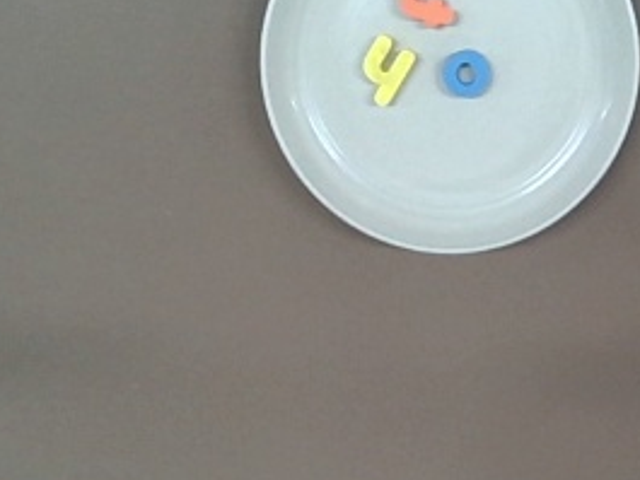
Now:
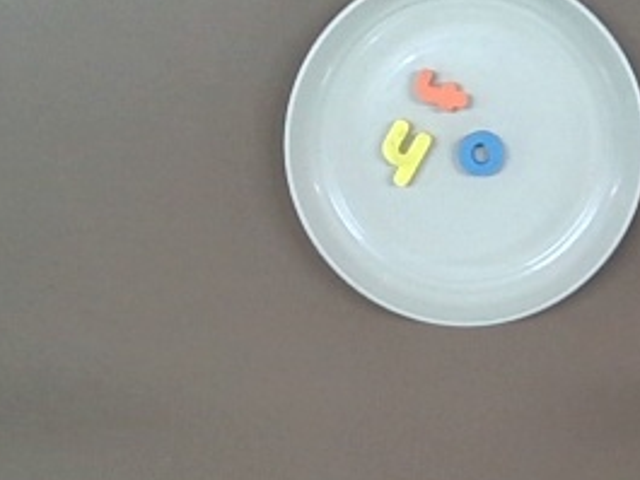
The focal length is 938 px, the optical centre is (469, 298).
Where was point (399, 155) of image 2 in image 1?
[381, 73]
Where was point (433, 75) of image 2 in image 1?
out of view
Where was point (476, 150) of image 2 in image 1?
[462, 70]
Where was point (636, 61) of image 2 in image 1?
out of view
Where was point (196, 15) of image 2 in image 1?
out of view
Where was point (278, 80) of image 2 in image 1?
out of view
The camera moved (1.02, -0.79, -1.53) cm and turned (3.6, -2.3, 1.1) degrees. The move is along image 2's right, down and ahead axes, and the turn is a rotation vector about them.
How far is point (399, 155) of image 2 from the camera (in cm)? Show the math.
Match in image 1: (381, 73)
Lens distortion: small
Corrected for the turn = (381, 73) rotated by (-3.6, 2.3, -1.1) degrees = (416, 136)
Disparity in y = 136 - 155 = -19 px
Pixels from centre = 136 - 298 = -162 px
Depth = (focal length * move down - pixels from centre * move ahead) / disparity = (938 * (-0.79) - (-162) * (-1.53)) / (-19) = (-741.02 - 247.86) / (-19) = -988.88 / (-19) = 52.0 cm
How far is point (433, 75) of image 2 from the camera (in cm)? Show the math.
Match in image 1: out of view, so can't triangulate
Depth ~ 51.7 cm
